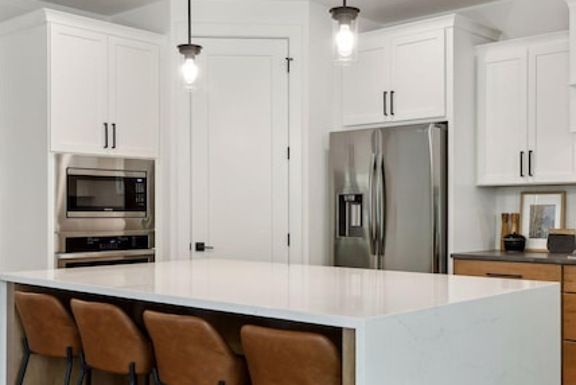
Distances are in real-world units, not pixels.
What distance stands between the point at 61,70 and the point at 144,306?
1972 millimetres

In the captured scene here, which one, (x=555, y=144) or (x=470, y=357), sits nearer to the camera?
(x=470, y=357)

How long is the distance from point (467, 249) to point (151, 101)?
2.37 metres

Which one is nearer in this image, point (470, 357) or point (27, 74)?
point (470, 357)

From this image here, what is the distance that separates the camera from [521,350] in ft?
7.79

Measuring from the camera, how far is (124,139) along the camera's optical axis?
16.3 ft

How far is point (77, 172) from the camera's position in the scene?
15.5 feet

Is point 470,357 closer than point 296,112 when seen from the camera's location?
Yes

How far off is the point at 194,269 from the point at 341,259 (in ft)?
5.90

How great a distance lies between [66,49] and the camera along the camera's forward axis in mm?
4714

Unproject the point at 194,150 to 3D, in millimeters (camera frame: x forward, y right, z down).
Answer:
(5100, -641, -290)

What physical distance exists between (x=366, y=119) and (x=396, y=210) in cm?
76

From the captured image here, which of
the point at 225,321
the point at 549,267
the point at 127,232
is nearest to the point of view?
the point at 225,321

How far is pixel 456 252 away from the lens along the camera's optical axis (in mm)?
4628

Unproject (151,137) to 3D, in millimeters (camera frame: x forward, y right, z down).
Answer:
(5120, -937, -374)

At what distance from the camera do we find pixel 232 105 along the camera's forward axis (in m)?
5.14

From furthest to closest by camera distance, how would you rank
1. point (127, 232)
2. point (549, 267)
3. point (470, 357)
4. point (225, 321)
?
point (127, 232) > point (549, 267) > point (225, 321) > point (470, 357)

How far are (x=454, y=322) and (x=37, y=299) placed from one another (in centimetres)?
180

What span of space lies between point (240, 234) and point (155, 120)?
38.8 inches

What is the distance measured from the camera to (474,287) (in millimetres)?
2470

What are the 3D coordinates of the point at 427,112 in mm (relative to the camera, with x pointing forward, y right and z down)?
(4754, 910, -523)

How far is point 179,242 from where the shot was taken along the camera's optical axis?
5.05 meters

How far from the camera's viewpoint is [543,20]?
4851mm
